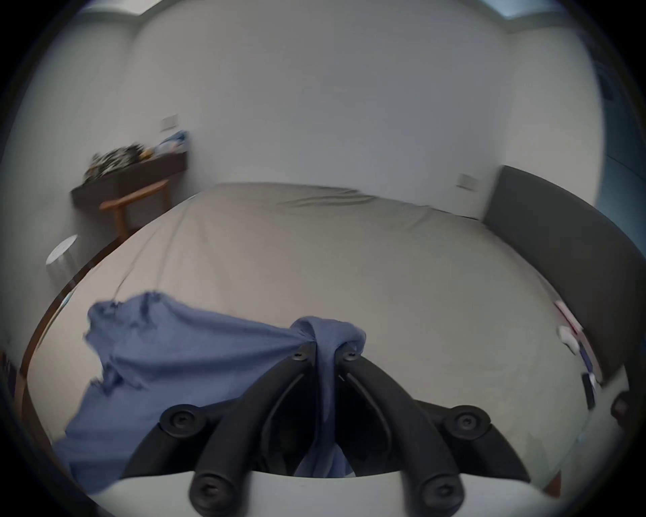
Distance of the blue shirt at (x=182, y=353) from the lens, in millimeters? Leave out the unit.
214
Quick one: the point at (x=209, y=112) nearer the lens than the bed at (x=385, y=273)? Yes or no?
No
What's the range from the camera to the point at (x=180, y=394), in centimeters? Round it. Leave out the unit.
17
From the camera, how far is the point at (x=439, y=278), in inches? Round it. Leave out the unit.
19
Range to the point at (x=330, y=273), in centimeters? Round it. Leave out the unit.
46
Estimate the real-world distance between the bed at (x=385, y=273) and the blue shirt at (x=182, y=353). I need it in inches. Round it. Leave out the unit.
19
